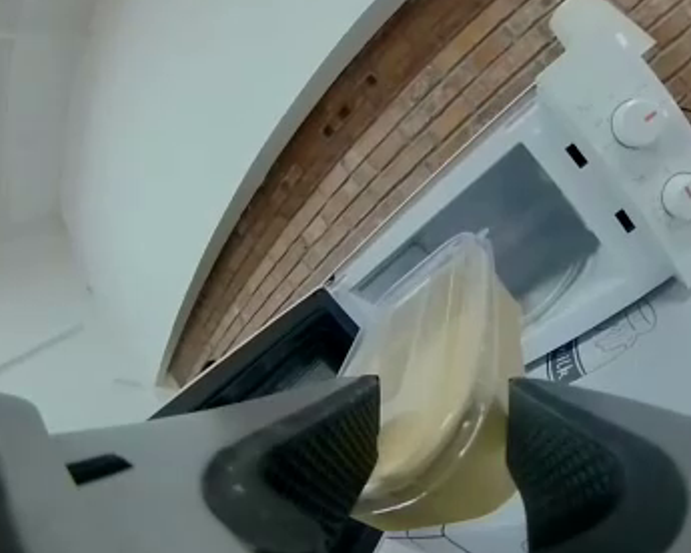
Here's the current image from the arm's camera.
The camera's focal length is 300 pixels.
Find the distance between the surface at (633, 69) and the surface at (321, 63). around 0.679 metres
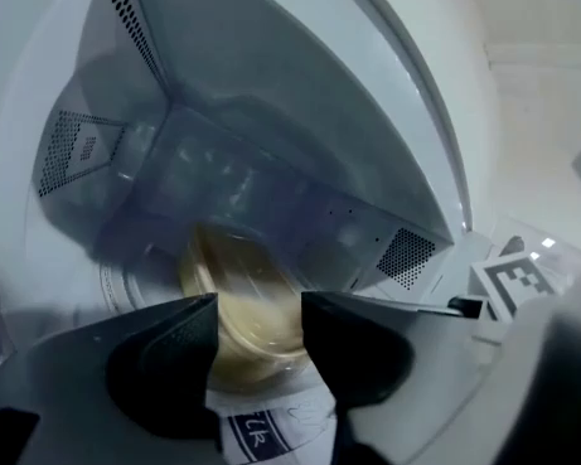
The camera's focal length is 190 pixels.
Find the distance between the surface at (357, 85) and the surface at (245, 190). around 0.284 metres
